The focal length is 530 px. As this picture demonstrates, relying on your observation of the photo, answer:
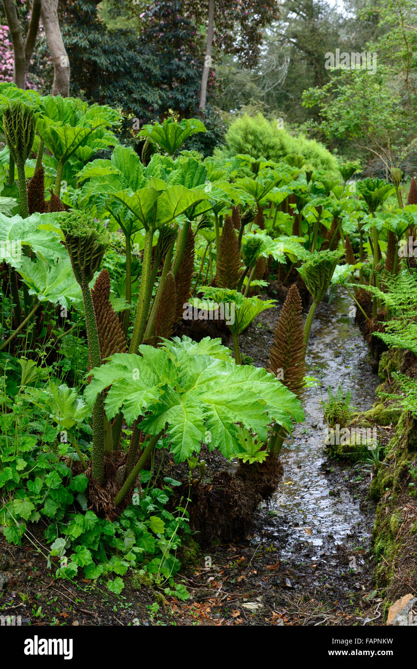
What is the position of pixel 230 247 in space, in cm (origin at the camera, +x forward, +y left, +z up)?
(446, -18, 73)

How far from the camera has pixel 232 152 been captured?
11789 mm

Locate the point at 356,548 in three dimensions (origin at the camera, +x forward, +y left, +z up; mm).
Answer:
(2932, -814, -1175)

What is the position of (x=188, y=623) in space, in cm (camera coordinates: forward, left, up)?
(221, 8, -119)

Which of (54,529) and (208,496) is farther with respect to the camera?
(208,496)

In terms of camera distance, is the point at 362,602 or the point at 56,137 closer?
the point at 362,602

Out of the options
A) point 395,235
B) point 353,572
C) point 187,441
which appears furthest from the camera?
point 395,235

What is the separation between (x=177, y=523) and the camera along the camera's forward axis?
2633mm

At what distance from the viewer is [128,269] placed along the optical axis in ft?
9.43

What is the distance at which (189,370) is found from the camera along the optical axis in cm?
215

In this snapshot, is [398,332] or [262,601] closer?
[262,601]

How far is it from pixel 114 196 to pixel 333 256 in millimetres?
1239

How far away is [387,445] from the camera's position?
361cm

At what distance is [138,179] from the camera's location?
2346mm

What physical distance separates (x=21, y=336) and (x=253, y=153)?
9546mm

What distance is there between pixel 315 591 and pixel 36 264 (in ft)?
6.85

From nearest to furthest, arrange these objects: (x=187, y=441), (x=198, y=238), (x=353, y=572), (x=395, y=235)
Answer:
1. (x=187, y=441)
2. (x=353, y=572)
3. (x=395, y=235)
4. (x=198, y=238)

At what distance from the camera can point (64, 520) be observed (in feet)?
7.64

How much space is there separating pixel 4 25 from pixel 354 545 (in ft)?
53.1

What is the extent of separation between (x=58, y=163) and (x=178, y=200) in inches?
58.5

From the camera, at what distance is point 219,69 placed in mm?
23781

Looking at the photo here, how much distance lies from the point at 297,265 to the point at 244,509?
16.0 feet

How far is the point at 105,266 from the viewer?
391 centimetres
